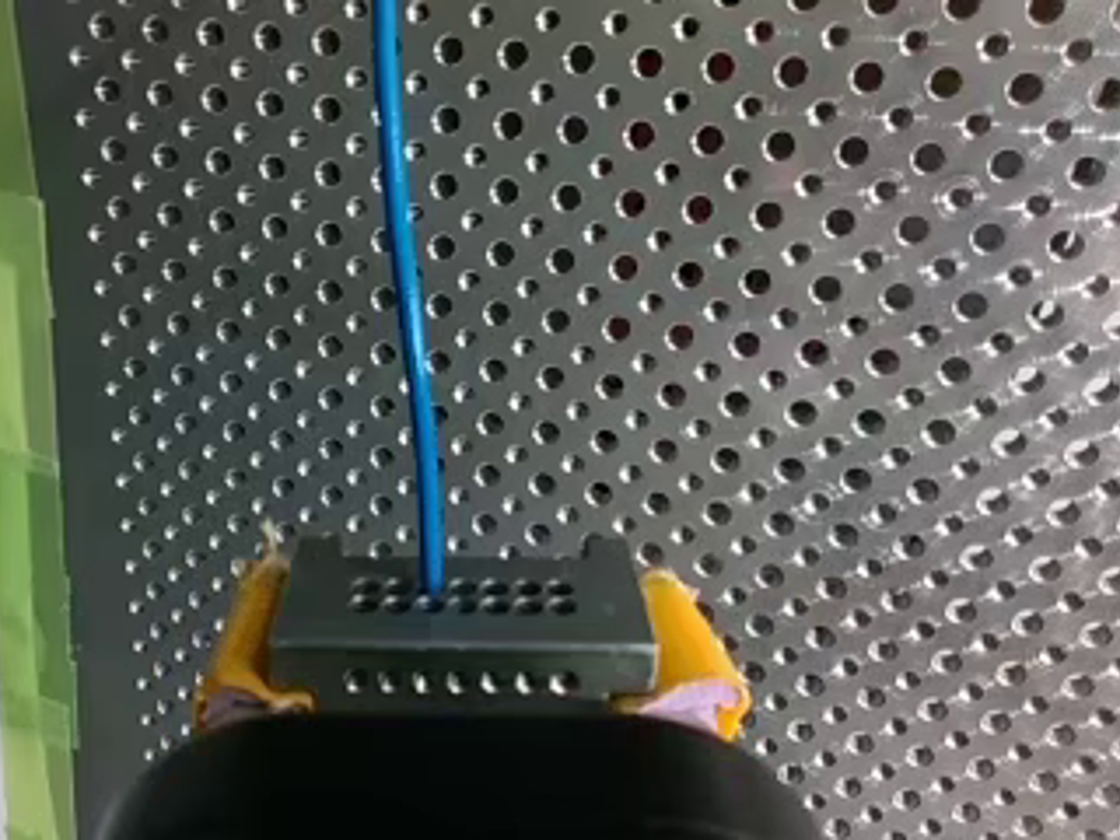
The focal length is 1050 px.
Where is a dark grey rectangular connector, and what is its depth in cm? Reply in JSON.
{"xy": [530, 638], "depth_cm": 11.0}
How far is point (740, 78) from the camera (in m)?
0.301
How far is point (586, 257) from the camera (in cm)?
33.4
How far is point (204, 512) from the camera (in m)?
0.420
